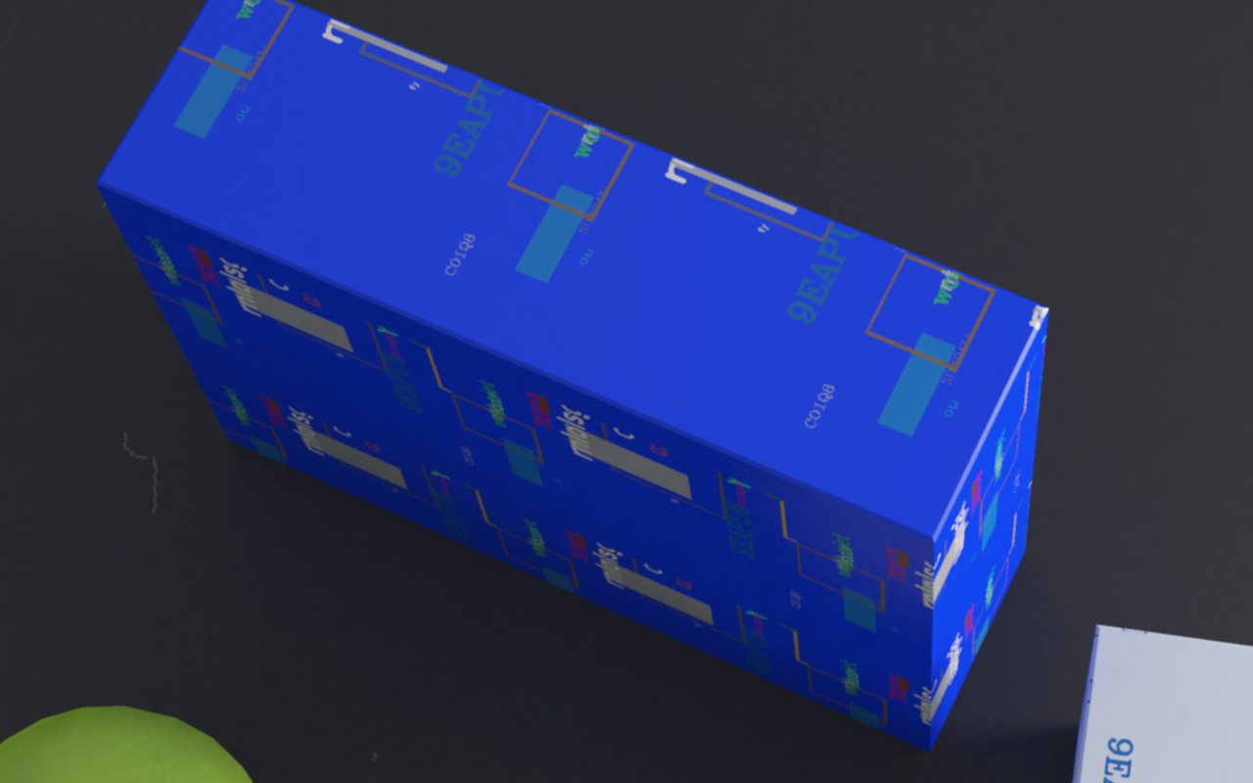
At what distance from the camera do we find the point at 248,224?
27.48 inches

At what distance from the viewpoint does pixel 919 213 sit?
0.85 meters

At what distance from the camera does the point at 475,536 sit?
0.82 m

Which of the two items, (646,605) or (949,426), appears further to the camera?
(646,605)

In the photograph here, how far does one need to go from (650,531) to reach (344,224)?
0.351 ft

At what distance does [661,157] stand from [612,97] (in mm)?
183

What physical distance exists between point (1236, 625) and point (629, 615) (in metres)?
0.15

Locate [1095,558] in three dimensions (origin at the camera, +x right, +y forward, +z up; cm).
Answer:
(12.0, 81.2, -4.3)

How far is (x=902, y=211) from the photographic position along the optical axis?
85.5 centimetres

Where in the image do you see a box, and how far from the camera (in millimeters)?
[589, 356], 679 millimeters

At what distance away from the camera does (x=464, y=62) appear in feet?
2.90

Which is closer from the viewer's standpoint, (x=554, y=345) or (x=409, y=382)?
(x=554, y=345)

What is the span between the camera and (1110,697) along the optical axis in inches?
28.22

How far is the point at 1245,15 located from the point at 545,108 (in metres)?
0.26

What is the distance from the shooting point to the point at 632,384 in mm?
676

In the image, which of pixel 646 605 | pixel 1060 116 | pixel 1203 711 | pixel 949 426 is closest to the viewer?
pixel 949 426

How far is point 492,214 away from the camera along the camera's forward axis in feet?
2.28

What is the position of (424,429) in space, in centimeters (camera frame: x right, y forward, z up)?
(-4.8, 75.4, -0.9)
